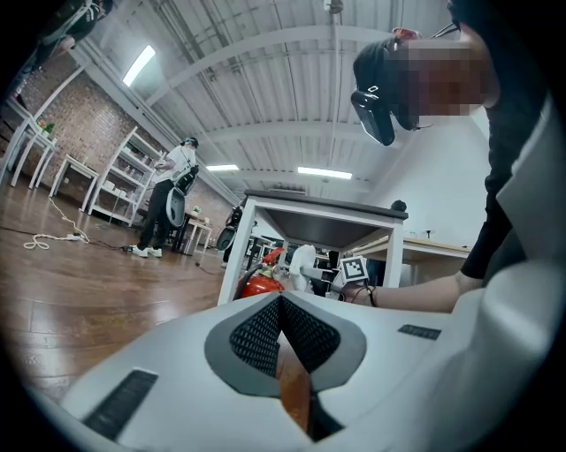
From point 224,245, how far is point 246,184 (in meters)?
3.783

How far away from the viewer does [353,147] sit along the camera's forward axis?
8.391 ft

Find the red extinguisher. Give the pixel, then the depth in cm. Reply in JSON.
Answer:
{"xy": [263, 282], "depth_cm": 31.0}

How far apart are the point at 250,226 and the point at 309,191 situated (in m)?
4.515

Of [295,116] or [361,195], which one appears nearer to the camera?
[295,116]

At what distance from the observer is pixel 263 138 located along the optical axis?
2982 mm

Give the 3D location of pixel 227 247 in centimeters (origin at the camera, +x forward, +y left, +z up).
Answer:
(222.9, 92.8, -42.8)

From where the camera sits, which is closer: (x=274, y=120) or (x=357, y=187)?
(x=274, y=120)

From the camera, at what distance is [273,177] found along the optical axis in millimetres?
4198

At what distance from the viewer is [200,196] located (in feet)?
14.989

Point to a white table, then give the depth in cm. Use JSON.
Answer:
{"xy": [327, 217], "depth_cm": 59.0}

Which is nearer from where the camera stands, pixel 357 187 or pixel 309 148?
pixel 309 148

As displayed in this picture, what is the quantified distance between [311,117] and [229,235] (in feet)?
8.979

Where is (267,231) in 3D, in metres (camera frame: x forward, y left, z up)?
(7.237, 0.721, -0.462)

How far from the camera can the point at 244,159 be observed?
154.47 inches

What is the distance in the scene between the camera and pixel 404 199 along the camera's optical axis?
6.439 ft

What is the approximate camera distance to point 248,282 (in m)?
0.308

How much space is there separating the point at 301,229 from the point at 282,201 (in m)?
0.486

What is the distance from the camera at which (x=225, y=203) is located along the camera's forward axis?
5.918m
